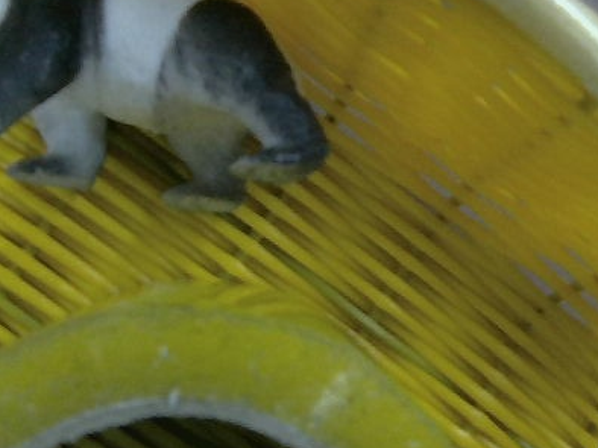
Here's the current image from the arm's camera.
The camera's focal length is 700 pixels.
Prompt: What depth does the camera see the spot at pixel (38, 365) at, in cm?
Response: Approximately 11.2cm

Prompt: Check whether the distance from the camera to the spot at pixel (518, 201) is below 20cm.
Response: Yes

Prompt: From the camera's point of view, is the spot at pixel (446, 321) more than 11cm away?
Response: Yes

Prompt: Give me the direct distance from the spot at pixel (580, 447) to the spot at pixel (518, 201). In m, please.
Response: Approximately 0.067m

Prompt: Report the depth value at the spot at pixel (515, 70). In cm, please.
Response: Approximately 11.6cm

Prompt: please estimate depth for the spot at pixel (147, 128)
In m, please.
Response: Approximately 0.143m

